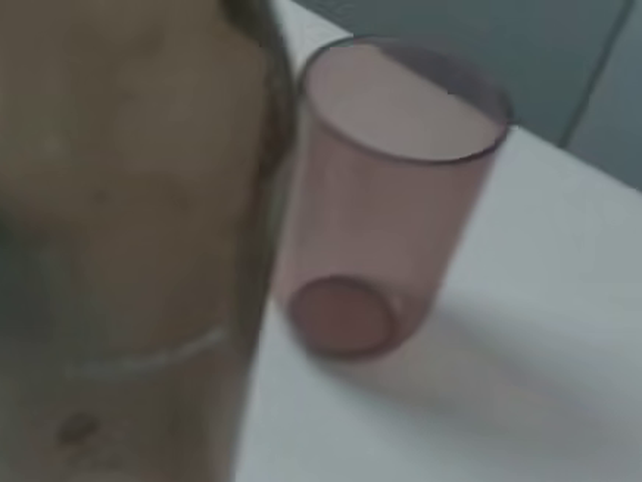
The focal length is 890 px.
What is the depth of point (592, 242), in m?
0.450
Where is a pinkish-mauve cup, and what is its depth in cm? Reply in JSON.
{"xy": [404, 124], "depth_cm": 34.8}
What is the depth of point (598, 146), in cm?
63.2
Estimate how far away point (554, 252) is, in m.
0.440
